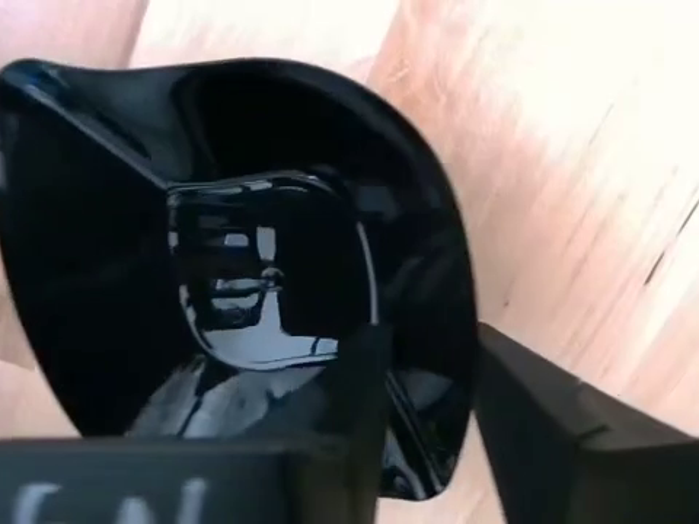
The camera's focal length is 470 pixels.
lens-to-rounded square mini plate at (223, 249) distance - 10.4cm
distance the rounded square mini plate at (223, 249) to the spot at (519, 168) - 7.0cm
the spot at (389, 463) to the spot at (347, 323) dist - 3.3cm
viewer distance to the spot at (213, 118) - 9.2cm
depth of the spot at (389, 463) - 10.5cm
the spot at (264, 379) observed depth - 10.9cm
